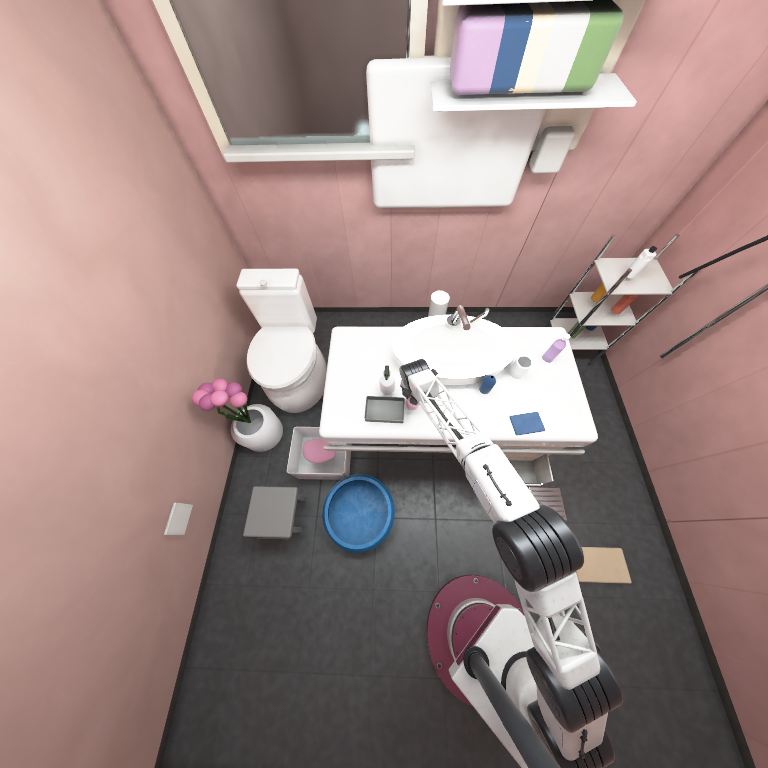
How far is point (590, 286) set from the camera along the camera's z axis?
2334mm

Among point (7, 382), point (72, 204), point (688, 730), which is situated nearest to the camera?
point (7, 382)

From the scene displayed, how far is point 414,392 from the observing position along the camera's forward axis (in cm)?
100.5

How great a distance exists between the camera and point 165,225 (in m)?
1.440

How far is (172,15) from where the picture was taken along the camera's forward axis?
111.6cm

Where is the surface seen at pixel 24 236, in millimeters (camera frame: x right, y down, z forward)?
(-1078, -442, 894)

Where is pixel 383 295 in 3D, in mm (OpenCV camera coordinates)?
(-4, -735, 2477)

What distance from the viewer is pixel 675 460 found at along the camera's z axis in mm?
1747

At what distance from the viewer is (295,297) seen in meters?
1.737

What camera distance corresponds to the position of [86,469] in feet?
3.544

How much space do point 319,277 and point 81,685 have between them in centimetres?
235.4

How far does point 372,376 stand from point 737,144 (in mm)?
2092

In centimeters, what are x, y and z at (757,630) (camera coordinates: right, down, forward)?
(168.7, 111.3, 134.7)

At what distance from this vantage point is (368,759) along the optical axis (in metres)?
1.435

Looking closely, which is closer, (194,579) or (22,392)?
(22,392)

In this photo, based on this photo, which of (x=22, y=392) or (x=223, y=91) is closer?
(x=22, y=392)

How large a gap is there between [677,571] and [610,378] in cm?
125.6

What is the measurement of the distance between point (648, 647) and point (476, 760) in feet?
3.471

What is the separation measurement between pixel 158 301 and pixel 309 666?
6.623ft

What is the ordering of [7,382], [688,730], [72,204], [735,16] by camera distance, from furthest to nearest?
[688,730]
[735,16]
[72,204]
[7,382]

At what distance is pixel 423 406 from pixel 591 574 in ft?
5.445

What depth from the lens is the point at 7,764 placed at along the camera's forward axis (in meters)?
0.865

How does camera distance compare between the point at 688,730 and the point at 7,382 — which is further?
the point at 688,730
